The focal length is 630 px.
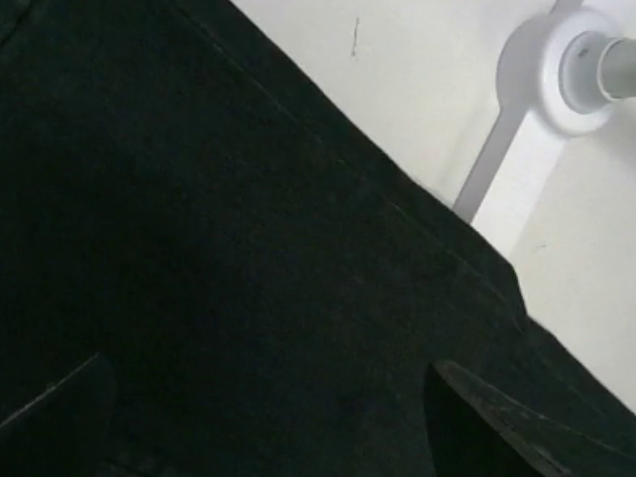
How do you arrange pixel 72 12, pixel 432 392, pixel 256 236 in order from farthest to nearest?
pixel 256 236, pixel 72 12, pixel 432 392

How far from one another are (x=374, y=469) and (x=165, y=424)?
105mm

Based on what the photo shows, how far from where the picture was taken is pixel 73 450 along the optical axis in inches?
4.66

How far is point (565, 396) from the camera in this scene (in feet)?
1.110

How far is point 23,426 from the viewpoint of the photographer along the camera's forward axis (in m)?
0.097

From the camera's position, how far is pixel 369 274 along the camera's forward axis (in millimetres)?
282

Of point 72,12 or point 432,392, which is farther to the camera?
point 72,12

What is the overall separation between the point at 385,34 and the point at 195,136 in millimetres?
104

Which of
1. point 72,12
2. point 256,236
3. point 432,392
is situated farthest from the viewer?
point 256,236

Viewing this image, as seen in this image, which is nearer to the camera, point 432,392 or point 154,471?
point 432,392

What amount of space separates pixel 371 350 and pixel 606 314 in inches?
6.58

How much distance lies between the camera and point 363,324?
283 millimetres

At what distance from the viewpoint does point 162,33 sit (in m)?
0.242

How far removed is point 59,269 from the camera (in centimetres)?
23.2

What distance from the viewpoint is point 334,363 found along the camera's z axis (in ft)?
0.914

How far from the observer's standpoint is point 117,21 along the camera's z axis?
235 millimetres

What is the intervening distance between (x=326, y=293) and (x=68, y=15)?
0.146 meters

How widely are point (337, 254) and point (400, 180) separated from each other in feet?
0.151

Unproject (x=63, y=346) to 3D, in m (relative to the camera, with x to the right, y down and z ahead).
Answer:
(-0.097, 0.041, 0.234)

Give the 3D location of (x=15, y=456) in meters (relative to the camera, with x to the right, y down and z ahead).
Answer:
(-0.047, 0.034, 0.094)

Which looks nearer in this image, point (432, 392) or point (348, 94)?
point (432, 392)

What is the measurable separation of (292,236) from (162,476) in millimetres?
112

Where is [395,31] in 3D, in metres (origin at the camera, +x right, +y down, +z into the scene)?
(0.035, -0.093, 0.297)
